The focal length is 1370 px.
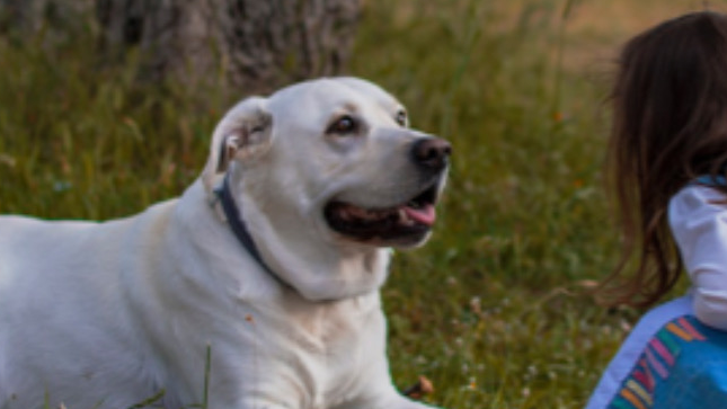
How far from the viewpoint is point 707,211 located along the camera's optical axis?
2662 mm

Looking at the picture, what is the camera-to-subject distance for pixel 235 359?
3.38 meters

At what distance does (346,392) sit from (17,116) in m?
2.25

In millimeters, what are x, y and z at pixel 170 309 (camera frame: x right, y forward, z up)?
(-487, 3491, -266)

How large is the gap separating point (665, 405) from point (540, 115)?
10.3 ft

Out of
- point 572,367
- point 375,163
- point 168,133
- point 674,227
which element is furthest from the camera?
point 168,133

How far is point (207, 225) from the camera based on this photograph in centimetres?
349

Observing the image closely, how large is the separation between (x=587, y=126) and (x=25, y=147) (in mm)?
2297

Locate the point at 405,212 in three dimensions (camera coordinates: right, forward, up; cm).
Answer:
(10, 338, -2)

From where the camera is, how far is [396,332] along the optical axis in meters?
4.48

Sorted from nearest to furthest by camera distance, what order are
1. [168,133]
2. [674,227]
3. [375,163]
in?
[674,227]
[375,163]
[168,133]

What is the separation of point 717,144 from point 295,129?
3.62 feet

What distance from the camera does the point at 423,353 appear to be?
433 cm

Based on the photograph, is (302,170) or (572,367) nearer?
(302,170)

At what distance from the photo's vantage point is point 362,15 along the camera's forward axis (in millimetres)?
6607

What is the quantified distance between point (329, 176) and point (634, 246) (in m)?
0.77

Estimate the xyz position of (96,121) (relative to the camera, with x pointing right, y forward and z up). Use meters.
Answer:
(-0.99, 5.17, 0.31)

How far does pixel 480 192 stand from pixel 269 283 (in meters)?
1.90

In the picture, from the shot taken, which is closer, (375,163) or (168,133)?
(375,163)

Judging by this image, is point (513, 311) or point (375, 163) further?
point (513, 311)

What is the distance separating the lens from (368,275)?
350 centimetres

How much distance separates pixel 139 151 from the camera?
5218 mm

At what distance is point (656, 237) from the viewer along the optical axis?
2.96 metres
